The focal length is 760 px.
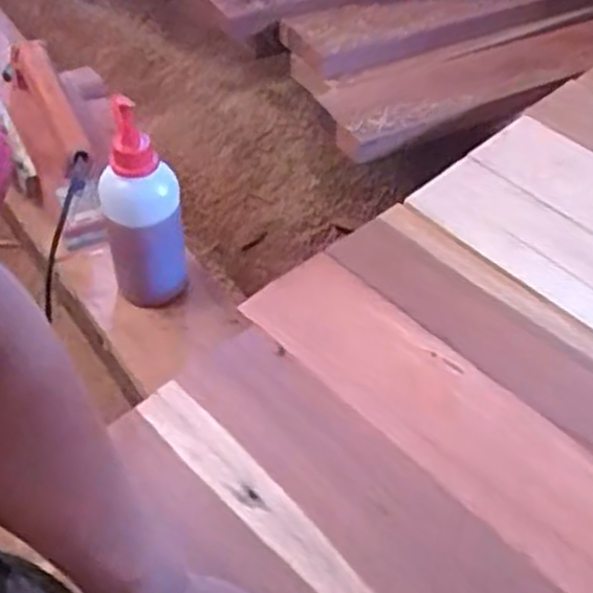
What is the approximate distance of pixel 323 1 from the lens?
104.6 cm

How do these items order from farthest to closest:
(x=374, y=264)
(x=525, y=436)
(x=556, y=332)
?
(x=374, y=264)
(x=556, y=332)
(x=525, y=436)

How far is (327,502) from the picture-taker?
60.9cm

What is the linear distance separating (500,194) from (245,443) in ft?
1.28

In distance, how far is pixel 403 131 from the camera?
0.91 m

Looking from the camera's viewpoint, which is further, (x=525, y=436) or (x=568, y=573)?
(x=525, y=436)

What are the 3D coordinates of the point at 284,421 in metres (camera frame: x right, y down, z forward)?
(-0.007, 0.106, 0.666)

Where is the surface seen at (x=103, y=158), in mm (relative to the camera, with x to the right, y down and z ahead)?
(-212, -157, 916)

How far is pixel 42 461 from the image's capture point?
43.0cm

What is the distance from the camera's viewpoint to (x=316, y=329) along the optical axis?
730mm

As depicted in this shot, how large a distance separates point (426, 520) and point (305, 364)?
0.616 ft

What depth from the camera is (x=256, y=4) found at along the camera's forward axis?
1054 mm

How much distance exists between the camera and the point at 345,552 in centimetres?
58.1

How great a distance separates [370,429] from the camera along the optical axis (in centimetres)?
65.1

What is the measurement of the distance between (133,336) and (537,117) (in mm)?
542

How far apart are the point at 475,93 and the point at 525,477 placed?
22.83 inches

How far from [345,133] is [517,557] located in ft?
1.76

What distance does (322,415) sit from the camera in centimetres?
66.6

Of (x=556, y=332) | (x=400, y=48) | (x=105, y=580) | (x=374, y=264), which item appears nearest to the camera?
(x=105, y=580)

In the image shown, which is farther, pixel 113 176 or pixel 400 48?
pixel 400 48

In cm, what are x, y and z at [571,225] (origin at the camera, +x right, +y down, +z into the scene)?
(29.4, -7.6, 77.7)

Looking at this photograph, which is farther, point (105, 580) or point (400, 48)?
point (400, 48)

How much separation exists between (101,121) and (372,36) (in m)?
0.37
